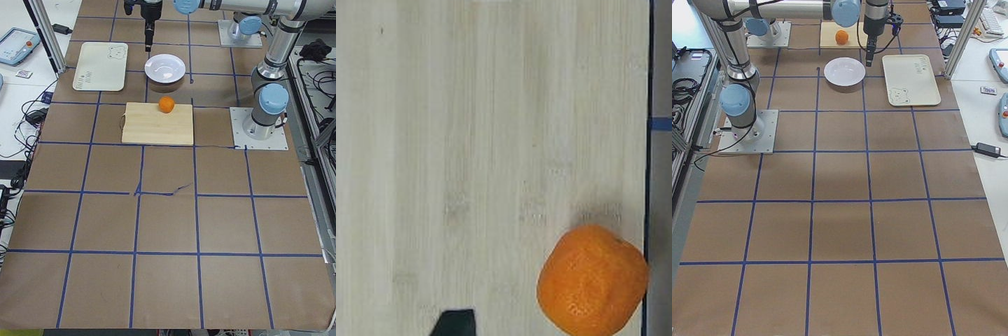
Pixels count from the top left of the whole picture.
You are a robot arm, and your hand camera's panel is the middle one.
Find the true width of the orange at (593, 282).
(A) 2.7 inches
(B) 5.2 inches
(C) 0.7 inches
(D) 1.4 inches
A

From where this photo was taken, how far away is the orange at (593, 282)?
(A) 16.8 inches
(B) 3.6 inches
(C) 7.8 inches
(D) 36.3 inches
A

